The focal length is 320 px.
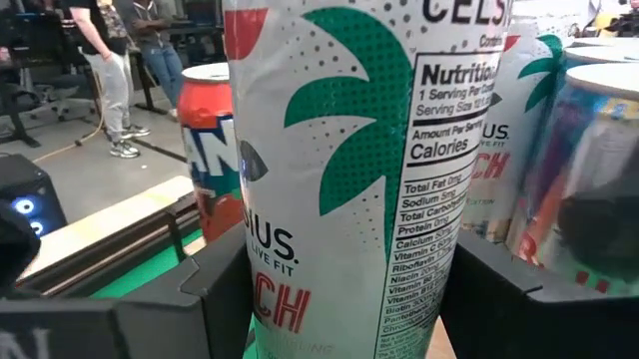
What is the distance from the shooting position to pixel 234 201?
0.576ft

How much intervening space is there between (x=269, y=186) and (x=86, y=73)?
4075 millimetres

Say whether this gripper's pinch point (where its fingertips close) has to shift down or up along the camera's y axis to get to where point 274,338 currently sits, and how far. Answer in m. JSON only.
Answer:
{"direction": "down", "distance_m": 0.022}

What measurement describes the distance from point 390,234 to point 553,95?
127mm

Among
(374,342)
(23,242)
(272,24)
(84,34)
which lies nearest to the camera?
(272,24)

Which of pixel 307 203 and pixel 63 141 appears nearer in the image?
pixel 307 203

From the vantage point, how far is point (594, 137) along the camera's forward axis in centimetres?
8.0

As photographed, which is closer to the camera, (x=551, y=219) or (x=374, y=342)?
(x=374, y=342)

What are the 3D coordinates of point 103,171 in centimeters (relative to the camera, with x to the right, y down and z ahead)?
(-164.8, -4.9, 246.5)

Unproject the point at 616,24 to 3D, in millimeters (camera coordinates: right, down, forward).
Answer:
(2162, -1108, 2327)

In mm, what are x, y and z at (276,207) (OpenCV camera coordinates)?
(-8, 6, 64)

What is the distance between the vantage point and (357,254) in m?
0.064

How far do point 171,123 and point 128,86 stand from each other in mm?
655

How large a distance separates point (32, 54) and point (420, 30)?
13.302 feet

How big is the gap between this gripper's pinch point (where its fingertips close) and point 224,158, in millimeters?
84

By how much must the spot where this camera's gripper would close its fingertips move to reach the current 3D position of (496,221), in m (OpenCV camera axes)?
(0.085, 0.005, 0.062)

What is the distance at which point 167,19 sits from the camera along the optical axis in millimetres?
3090

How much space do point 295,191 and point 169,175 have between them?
2.581 metres

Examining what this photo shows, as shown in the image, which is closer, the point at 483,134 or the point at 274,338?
the point at 274,338

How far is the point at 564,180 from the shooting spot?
8.9 cm

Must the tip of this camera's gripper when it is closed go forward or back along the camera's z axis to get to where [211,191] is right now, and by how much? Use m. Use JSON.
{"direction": "forward", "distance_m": 0.066}

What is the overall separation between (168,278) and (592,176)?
0.103m

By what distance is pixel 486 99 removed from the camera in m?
0.060

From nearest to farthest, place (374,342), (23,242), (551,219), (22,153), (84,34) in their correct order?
(374,342)
(551,219)
(23,242)
(84,34)
(22,153)

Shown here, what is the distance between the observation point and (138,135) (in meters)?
3.056

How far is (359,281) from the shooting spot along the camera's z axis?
6.6 centimetres

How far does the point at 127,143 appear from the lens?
282.6 centimetres
